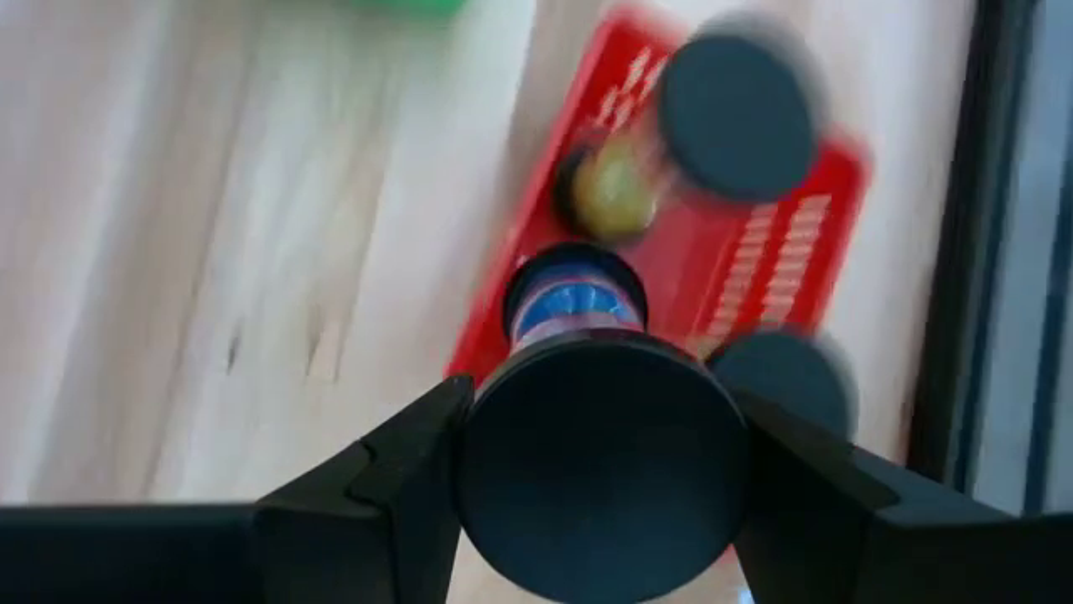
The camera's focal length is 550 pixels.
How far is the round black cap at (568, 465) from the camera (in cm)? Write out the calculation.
True size ~ 4.4 cm
Edge pixels: (458, 465), (746, 465)
Size in the image = 746 - 458 = 288 px
Depth = focal length * true size / size in the image = 550 * 4.4 / 288 = 8.4 cm
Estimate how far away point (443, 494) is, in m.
0.080
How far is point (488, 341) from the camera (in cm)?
20.9
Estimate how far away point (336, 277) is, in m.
0.208
